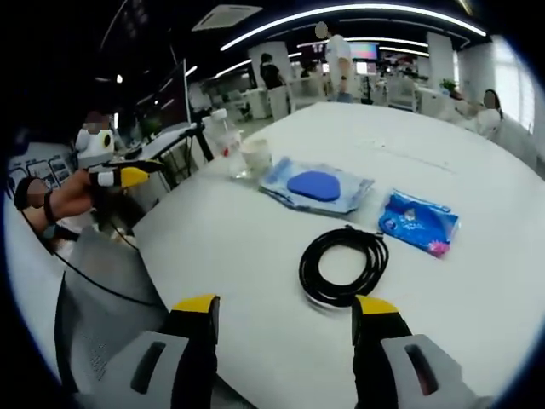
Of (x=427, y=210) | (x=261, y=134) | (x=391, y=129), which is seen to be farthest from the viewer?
(x=261, y=134)

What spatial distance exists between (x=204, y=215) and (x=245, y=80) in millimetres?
5147

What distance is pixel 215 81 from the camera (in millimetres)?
3860

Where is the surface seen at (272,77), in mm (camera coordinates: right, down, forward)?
(-148, -2435, 2577)

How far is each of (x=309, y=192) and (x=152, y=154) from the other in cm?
49.1

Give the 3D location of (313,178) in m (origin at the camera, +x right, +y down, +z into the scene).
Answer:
(0.066, -0.068, 0.353)

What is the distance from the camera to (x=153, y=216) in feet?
1.386

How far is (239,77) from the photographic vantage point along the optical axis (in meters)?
3.842

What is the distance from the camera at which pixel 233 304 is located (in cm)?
21.3

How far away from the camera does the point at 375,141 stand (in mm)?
457

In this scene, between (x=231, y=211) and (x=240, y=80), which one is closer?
(x=231, y=211)

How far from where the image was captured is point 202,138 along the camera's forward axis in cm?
67.9

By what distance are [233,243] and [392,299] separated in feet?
0.833

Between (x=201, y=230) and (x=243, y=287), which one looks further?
(x=201, y=230)

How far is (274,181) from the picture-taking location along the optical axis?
37.5cm

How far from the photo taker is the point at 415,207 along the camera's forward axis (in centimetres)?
23.3

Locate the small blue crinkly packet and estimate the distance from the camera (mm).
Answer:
(417,221), 226 mm

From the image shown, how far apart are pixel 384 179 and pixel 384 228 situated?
5.61 inches

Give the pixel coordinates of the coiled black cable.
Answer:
(344,265)
